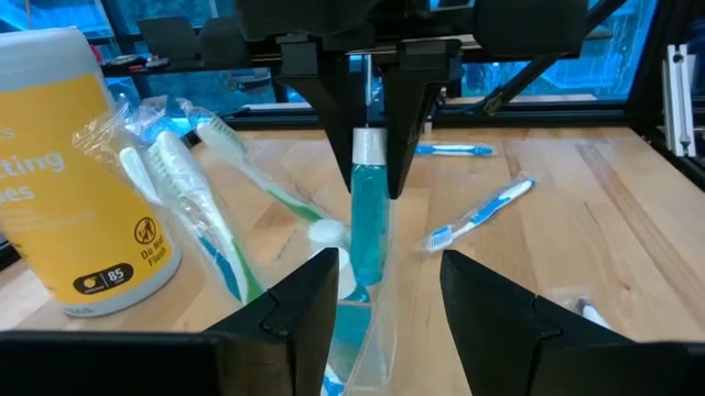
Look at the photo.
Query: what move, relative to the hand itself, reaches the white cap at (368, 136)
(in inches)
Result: left 0.1 inches, up 0.9 inches and forward 3.8 inches
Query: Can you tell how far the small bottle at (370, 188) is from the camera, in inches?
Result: approximately 7.7 inches
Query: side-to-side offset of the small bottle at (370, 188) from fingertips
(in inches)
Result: left 0.1 inches
